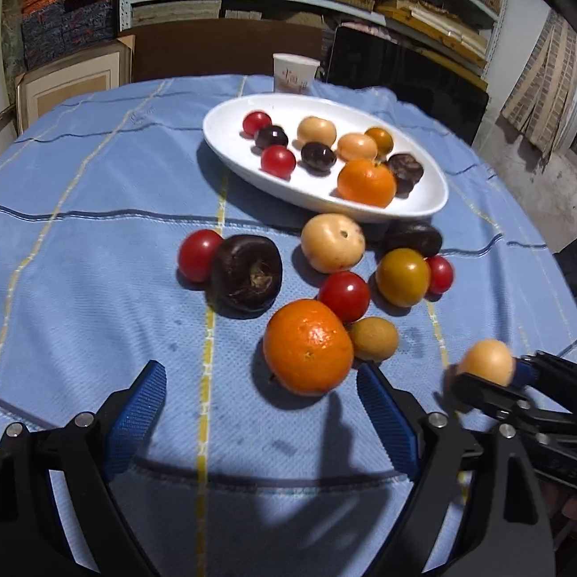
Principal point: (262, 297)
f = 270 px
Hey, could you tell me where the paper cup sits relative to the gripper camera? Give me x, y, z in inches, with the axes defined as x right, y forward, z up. [2.0, 11.9, 12.7]
